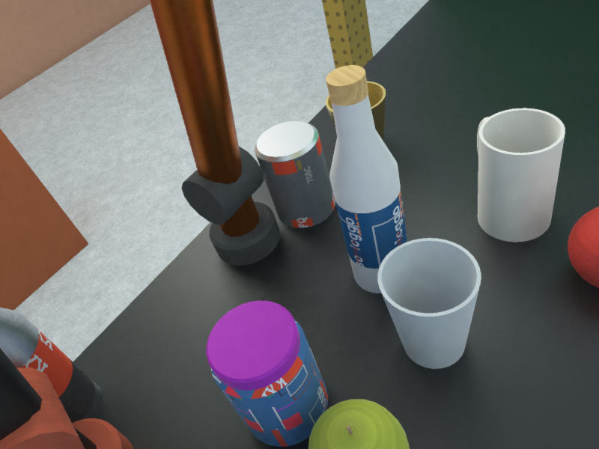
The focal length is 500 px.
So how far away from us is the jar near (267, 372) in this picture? Depth: 34.6 cm.
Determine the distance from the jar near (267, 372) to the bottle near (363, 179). 17.2 cm
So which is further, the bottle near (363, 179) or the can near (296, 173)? The can, by depth.
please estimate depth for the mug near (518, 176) Its depth is about 45.6 cm.
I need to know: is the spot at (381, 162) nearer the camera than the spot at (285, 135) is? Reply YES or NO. YES.
